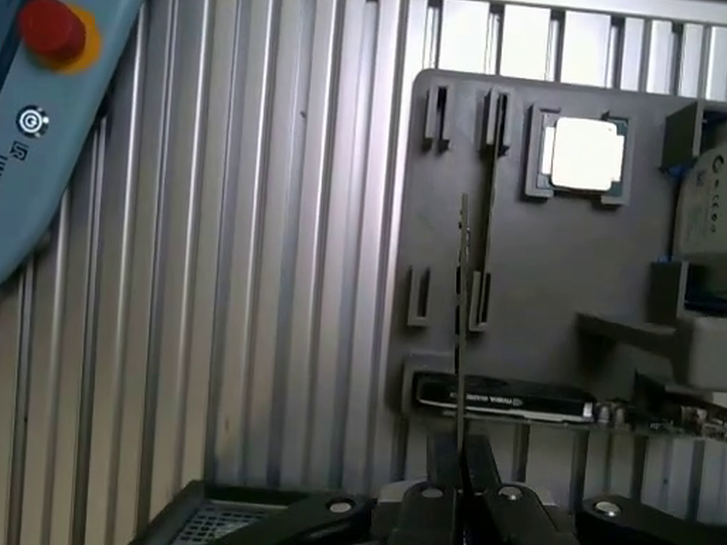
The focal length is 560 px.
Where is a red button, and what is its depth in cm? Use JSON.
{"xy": [51, 29], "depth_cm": 28.3}
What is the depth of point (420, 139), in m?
0.348
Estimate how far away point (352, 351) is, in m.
0.355
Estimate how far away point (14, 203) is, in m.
0.307
